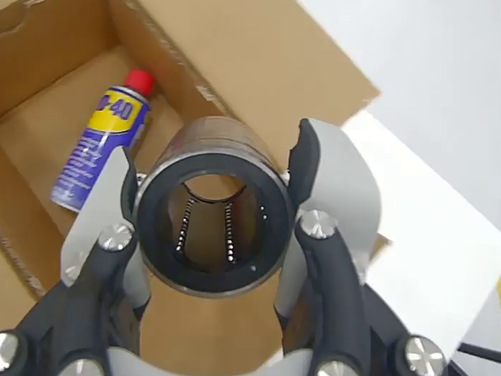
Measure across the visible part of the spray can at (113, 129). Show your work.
True size ~ 19.3 cm
Endpoints: (71, 209), (144, 72)
Size in pixels = sqrt((144 - 71)**2 + (209 - 72)**2) = 155 px
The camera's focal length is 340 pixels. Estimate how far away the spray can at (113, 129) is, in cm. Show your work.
Distance from the camera = focal length * true size / size in pixels = 340 * 19.3 / 155 = 42.3 cm
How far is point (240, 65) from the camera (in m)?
0.33
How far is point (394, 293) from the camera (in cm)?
46.0
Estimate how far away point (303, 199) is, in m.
0.10
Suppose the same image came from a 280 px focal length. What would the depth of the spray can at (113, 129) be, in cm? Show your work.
Distance from the camera = focal length * true size / size in pixels = 280 * 19.3 / 155 = 34.9 cm
